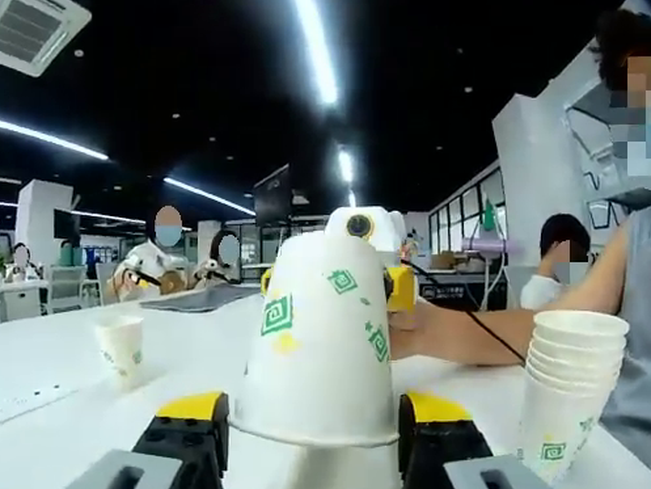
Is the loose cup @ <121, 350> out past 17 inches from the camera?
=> No.
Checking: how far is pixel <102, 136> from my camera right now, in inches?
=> 106.6 inches.
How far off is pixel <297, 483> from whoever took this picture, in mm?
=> 131 millimetres.
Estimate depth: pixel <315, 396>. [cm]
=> 7.9 centimetres.
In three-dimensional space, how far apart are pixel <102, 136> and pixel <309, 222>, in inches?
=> 165.5 inches.
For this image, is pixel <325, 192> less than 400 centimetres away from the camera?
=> No.
